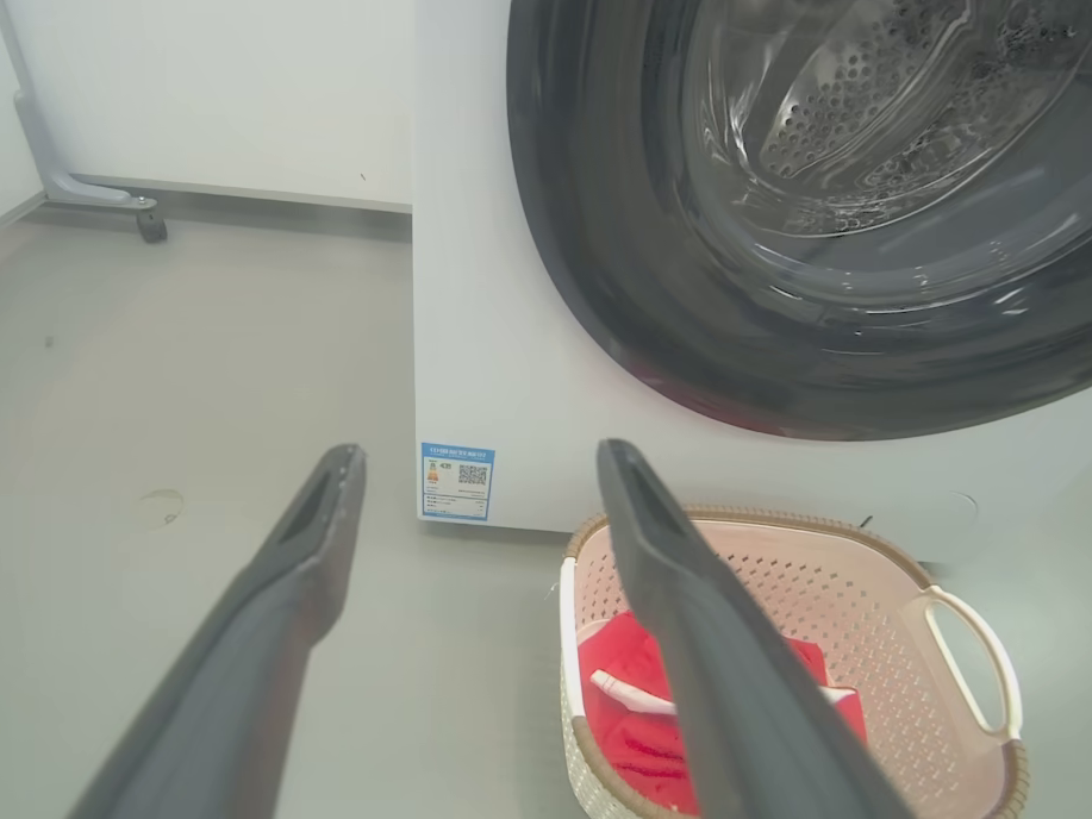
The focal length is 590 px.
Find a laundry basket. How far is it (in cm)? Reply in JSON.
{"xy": [849, 596], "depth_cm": 48.9}
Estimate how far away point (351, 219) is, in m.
1.12
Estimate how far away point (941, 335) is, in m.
0.35
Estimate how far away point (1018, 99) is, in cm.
31.8
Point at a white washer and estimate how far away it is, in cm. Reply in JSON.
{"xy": [579, 370], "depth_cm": 46.3}
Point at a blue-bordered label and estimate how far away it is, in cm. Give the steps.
Pixel: (457, 466)
Edges: (422, 479), (489, 486)
Size in pixels = √((489 − 422)² + (486 − 479)²) = 67 px
Real size ≈ 6.6 cm
Distance from the camera = focal length × real size ÷ size in pixels = 590 × 6.6 ÷ 67 = 58.1 cm
